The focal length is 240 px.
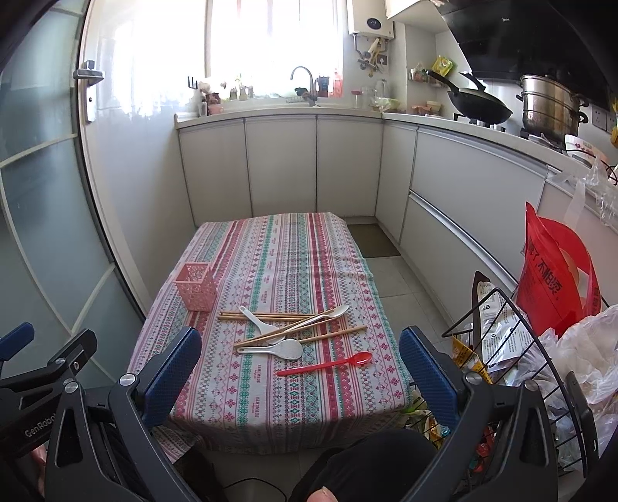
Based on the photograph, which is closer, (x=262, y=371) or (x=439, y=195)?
(x=262, y=371)

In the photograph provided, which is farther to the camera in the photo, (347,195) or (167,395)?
(347,195)

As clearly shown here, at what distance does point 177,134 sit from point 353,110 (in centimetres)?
102.1

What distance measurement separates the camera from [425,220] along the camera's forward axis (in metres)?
0.94

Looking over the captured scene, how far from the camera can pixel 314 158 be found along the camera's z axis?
128.7cm

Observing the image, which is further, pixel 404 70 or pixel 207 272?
pixel 404 70

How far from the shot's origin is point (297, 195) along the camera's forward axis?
1416 millimetres

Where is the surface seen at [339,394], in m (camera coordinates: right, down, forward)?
(0.069, 0.245, 0.382)

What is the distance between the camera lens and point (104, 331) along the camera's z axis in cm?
41.8

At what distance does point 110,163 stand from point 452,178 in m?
1.23

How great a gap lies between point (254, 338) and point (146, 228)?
0.75m

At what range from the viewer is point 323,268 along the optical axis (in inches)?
27.34

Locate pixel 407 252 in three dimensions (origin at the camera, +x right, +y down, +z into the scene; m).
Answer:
(0.550, -0.044, 1.146)

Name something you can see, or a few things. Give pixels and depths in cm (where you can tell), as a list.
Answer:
- black wire rack [514,367]
- red bag [556,270]
- pink perforated holder [196,287]: 49.6 cm
- red spoon [325,364]: 43.5 cm
- striped tablecloth [286,251]: 77.2 cm

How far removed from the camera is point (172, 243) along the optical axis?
111.6 centimetres

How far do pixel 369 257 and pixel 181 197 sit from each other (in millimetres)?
1146

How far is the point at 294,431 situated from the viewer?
0.35 metres

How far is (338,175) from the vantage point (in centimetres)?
136.1
